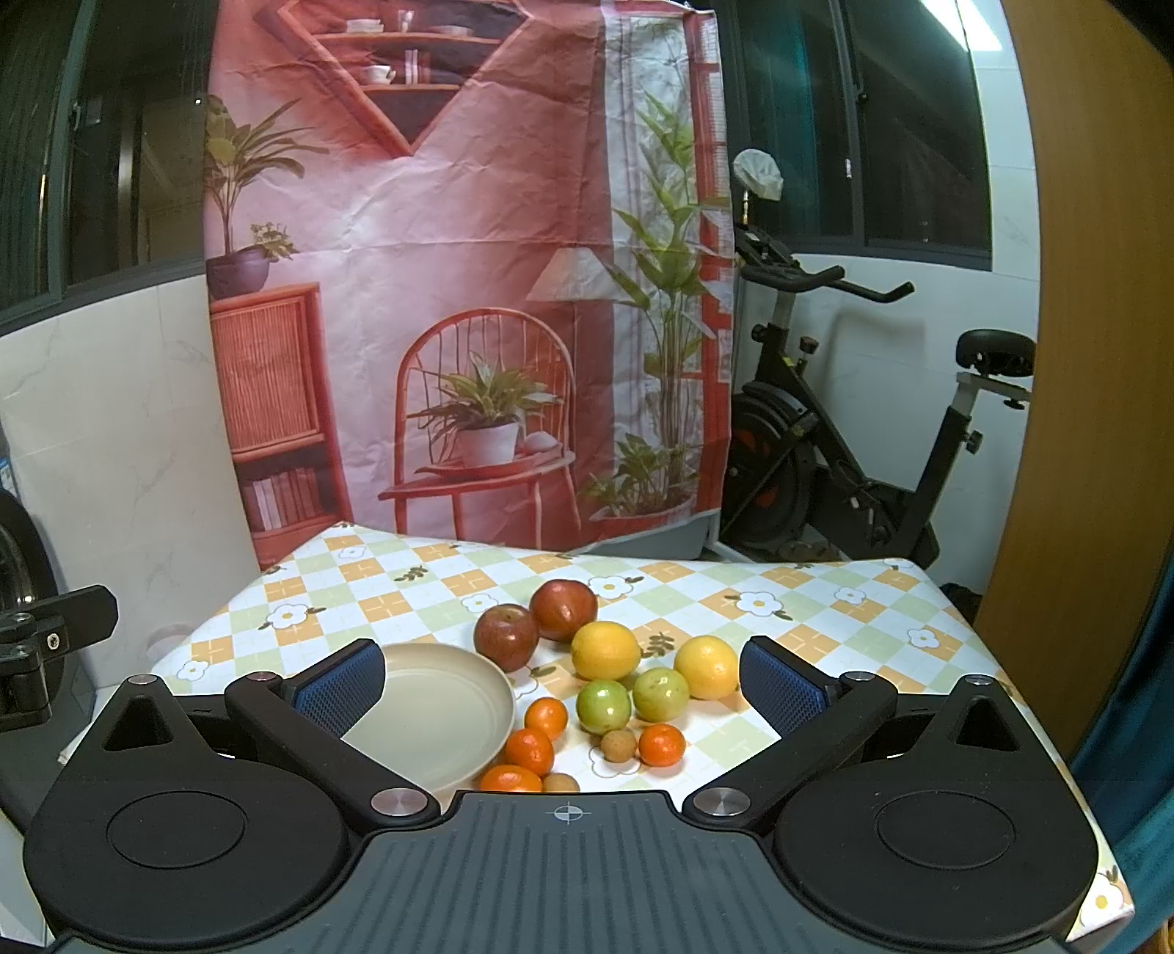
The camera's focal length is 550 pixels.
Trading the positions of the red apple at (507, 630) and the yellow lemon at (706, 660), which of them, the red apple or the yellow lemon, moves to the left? the yellow lemon
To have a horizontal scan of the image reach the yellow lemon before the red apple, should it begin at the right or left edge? right
